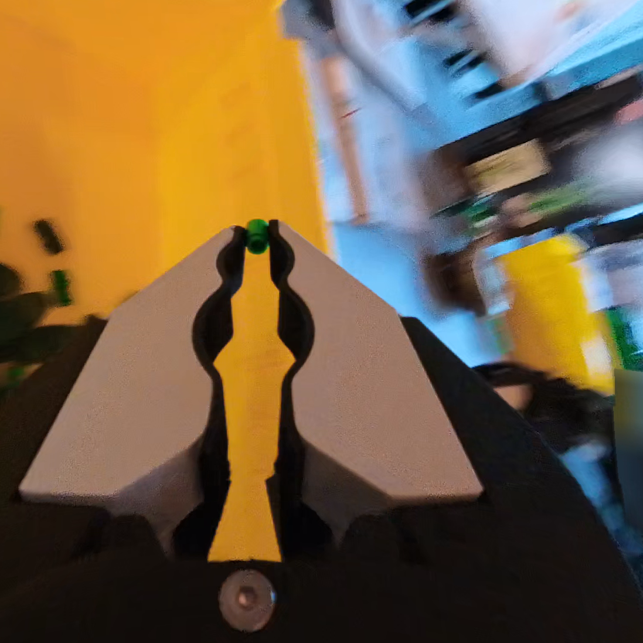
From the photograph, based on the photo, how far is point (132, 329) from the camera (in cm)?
9.0

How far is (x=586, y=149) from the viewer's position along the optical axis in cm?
68.1

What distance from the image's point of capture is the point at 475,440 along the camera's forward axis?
7.7 centimetres

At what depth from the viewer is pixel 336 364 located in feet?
0.285

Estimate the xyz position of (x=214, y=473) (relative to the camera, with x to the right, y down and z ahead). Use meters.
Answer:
(-0.018, 0.024, 0.079)

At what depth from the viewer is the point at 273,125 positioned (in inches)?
8.83

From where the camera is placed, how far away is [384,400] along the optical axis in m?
0.081

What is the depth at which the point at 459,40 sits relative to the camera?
2.087ft

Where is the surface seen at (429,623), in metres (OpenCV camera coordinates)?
(0.010, 0.030, 0.054)

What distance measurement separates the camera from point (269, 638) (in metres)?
0.051

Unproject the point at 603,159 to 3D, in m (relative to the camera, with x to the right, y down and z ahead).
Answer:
(0.385, -0.233, 0.691)

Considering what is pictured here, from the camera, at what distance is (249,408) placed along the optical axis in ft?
0.737
